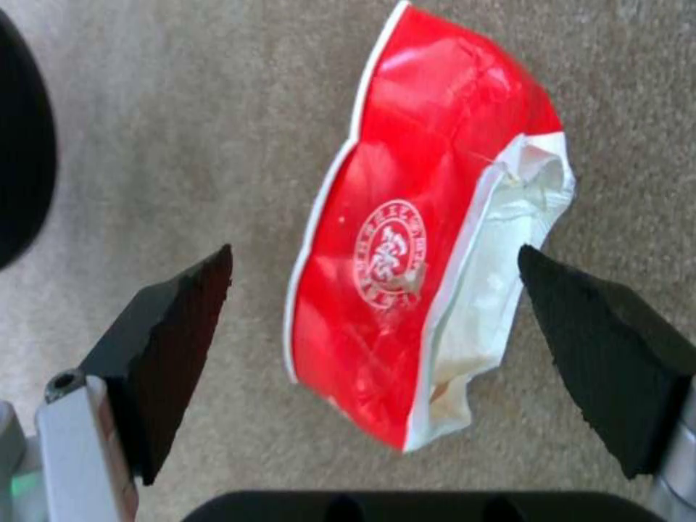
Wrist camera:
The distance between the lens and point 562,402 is 6.1 inches.
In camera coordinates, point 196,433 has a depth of 9.7 inches.
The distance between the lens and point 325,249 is 7.1 inches.
